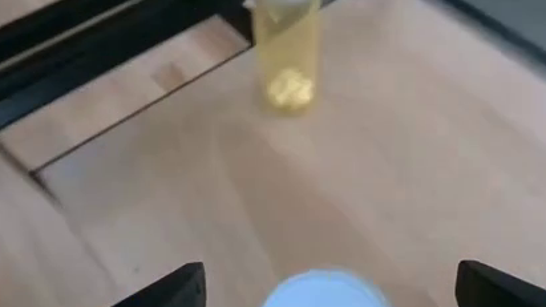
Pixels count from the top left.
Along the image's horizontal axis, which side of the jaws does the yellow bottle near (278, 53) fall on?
left

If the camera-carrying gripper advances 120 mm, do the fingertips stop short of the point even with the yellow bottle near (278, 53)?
No

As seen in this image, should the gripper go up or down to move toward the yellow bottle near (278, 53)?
up

